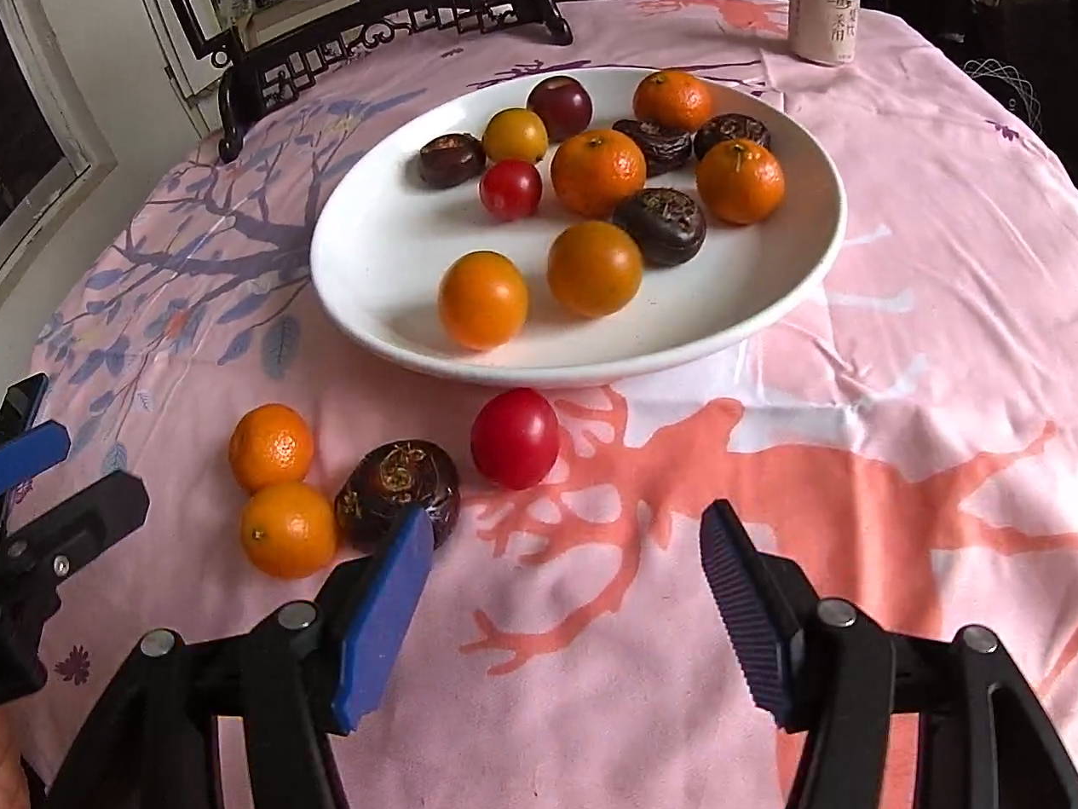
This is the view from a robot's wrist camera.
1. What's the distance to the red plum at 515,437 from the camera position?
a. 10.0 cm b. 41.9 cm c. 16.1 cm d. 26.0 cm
c.
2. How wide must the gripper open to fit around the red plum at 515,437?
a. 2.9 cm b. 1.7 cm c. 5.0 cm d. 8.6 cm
a.
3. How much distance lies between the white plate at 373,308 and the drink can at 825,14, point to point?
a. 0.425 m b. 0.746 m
a.
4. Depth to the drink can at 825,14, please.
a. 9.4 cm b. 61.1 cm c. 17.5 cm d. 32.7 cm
d.
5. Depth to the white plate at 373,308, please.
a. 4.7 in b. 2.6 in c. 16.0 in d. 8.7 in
d.
